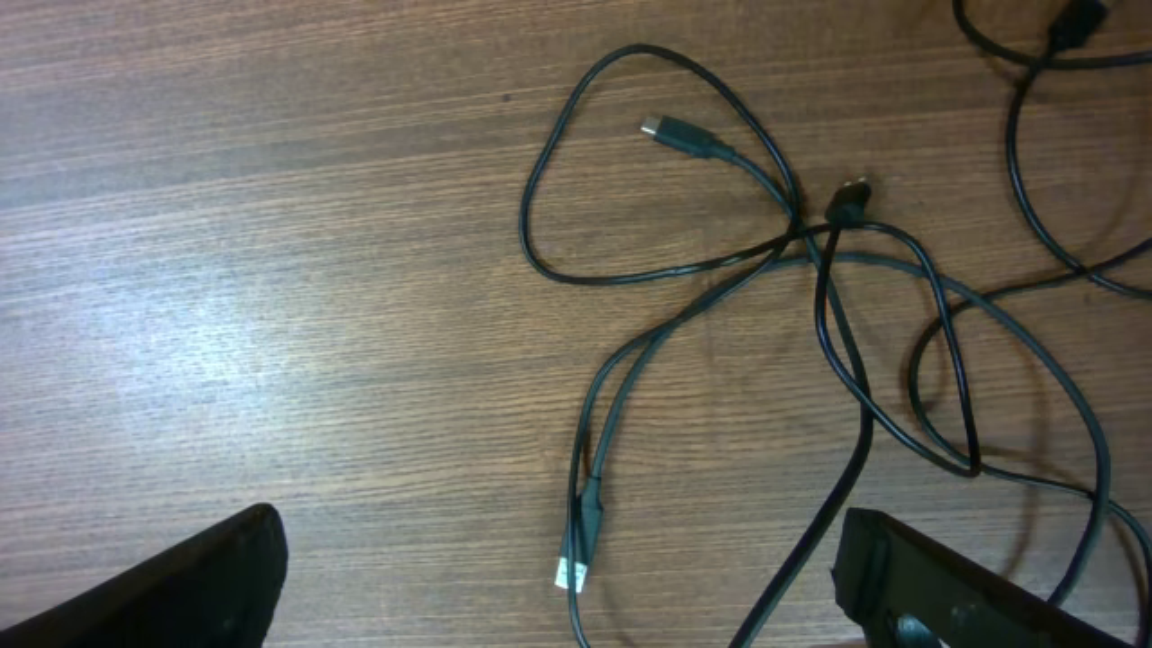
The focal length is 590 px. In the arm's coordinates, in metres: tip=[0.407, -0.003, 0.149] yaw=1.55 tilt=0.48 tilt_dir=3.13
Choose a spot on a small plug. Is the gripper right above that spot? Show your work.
Small plug: pixel (677, 134)
Where the gripper would land: (574, 423)
Gap right in the picture ≈ 0.044 m
Gap up in the picture ≈ 0.125 m
Picture right, in the arm's axes = (cos(yaw), sin(yaw)) = (cos(1.55), sin(1.55)) = (0.021, 1.000)
Picture up, in the arm's axes = (-sin(yaw), cos(yaw)) = (-1.000, 0.021)
Move = gap right × picture right + gap up × picture up = 0.044 × (0.021, 1.000) + 0.125 × (-1.000, 0.021) = (-0.124, 0.047) m
Target = tip + move = (0.407, -0.003) + (-0.124, 0.047) = (0.283, 0.044) m
Distance to move = √((-0.124)² + 0.047²) = 0.133 m
Lined up (within 0.02 m)? 0.133 ≥ 0.02, so no
